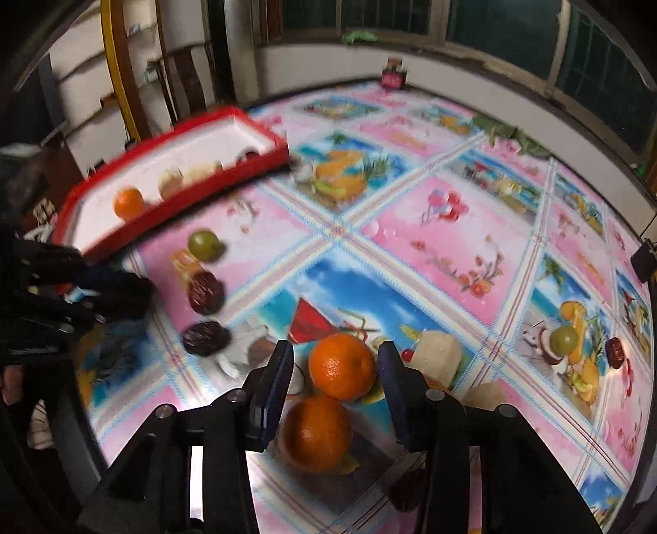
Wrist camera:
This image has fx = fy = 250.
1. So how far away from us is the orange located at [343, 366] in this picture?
~101 mm
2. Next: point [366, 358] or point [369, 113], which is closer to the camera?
point [366, 358]
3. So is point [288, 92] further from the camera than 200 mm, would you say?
yes
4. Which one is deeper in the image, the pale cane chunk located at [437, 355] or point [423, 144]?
point [423, 144]
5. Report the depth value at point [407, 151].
~275 mm
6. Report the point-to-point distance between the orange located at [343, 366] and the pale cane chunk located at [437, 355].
~54 mm
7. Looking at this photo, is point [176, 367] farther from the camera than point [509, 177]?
no
